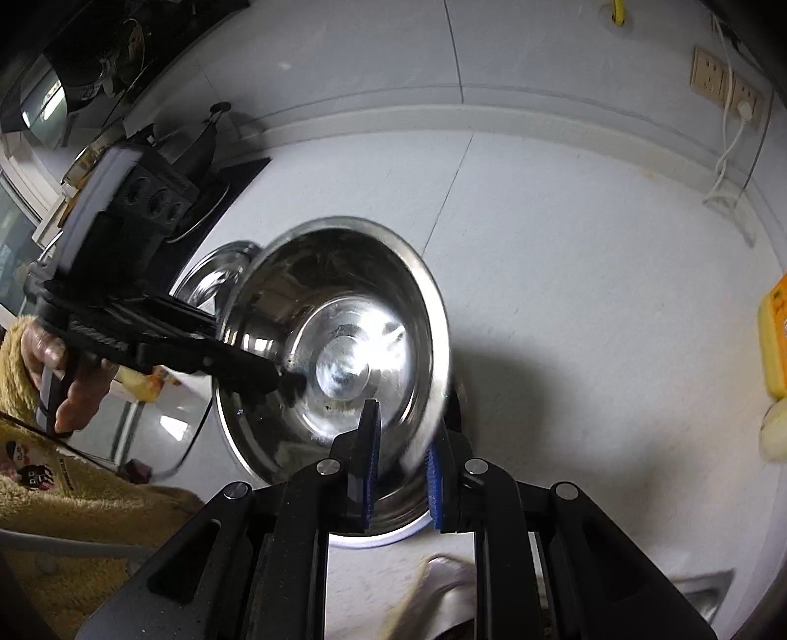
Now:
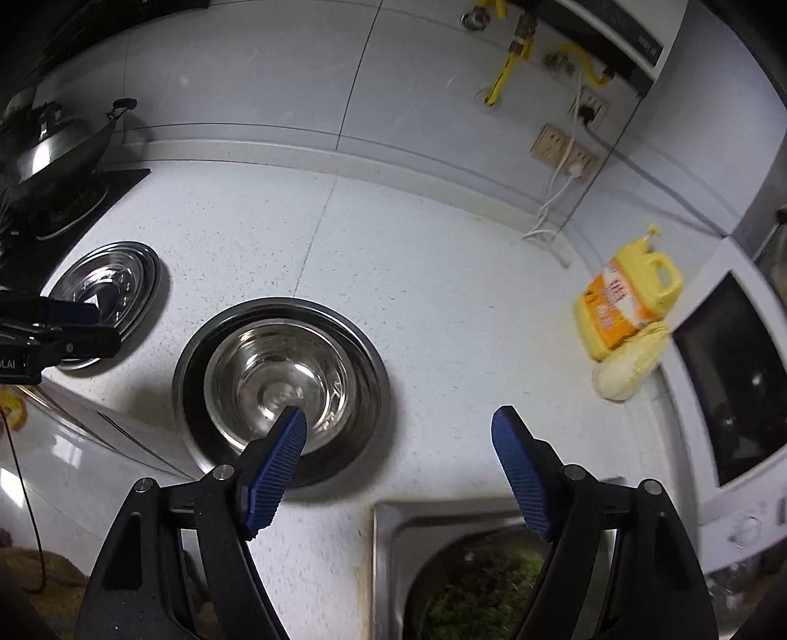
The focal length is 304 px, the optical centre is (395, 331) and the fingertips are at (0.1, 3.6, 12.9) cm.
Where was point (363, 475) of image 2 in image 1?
[434, 523]
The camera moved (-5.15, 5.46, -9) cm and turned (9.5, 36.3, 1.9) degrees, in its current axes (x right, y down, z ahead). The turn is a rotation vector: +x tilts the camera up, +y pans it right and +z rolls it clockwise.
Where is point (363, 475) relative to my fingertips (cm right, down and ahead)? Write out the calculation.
Same point in image 1: (434, 523)
Lens distortion: too large to triangulate
Depth ≈ 24.3 cm
Right of the camera ≈ -2.8 cm
Down from the camera ≈ 12.5 cm
From the fingertips = (right, down, depth) − fingertips = (-2.8, 12.5, 24.3) − (0.1, 3.6, 12.9) = (-2.9, 8.9, 11.4) cm
Is that point where the fingertips would close? no
